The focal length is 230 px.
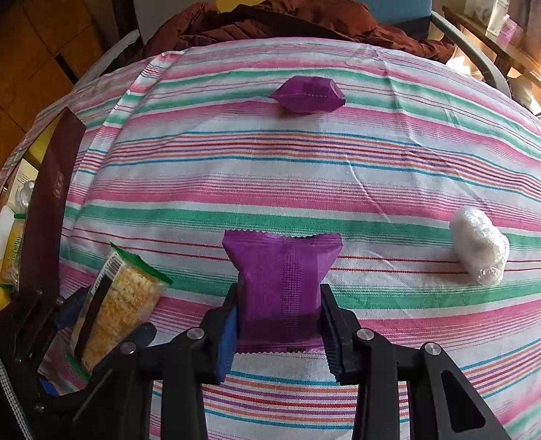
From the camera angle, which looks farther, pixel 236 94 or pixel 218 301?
pixel 236 94

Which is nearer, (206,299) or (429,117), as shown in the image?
(206,299)

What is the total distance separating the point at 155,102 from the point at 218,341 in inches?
10.55

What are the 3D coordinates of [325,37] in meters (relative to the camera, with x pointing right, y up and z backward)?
(0.085, 0.298, -0.280)

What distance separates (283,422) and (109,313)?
0.126 m

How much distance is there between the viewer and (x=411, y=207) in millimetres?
144

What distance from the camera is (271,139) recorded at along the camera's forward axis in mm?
180

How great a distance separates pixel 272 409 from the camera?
10.1 cm

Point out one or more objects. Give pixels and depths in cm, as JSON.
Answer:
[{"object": "purple packet", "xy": [282, 278], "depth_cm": 9.8}, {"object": "cracker pack", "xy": [119, 304], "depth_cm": 11.5}, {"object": "striped tablecloth", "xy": [355, 177], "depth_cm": 15.8}]

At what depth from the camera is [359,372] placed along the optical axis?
0.061 metres

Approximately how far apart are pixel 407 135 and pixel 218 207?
17.1 cm

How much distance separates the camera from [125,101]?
251 millimetres

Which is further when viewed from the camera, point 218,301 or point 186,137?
point 186,137

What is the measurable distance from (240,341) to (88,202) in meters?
0.204

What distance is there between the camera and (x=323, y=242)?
0.105m

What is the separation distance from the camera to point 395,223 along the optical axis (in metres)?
0.141

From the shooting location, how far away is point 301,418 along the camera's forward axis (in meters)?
0.097

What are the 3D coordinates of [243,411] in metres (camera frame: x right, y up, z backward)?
(-0.018, -0.113, -0.102)
